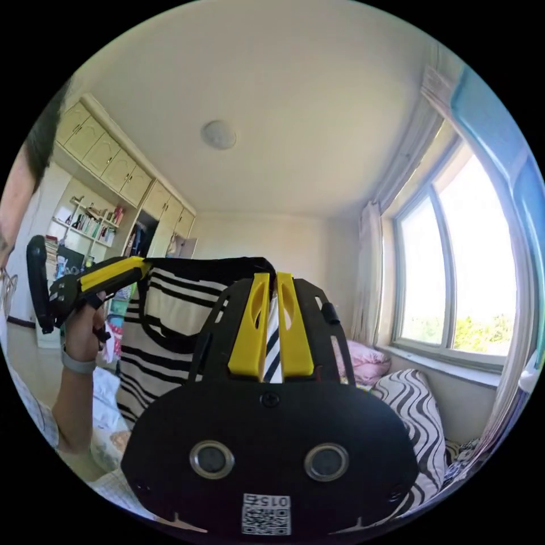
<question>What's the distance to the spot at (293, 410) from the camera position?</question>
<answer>About 1.6 inches.</answer>
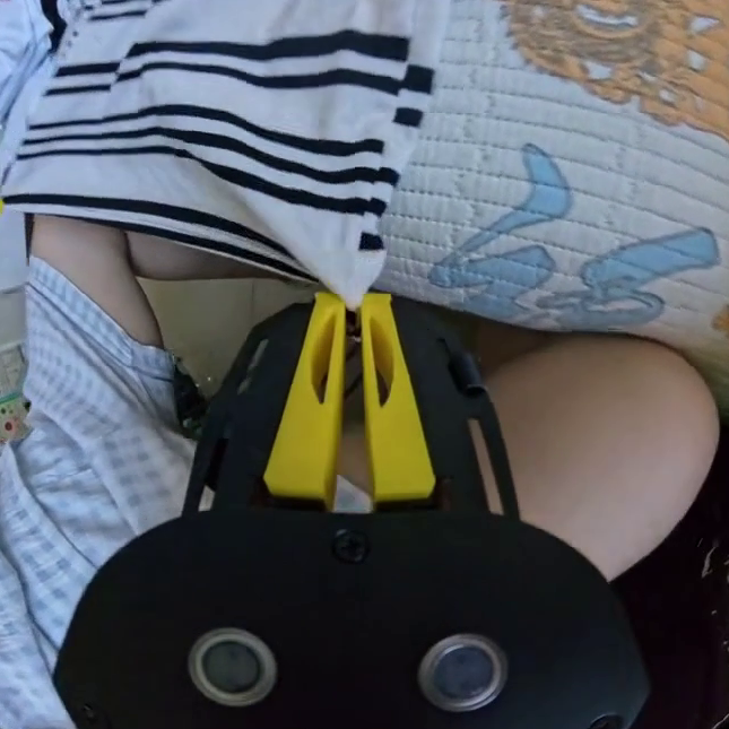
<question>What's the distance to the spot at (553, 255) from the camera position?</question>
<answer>About 5.6 inches.</answer>
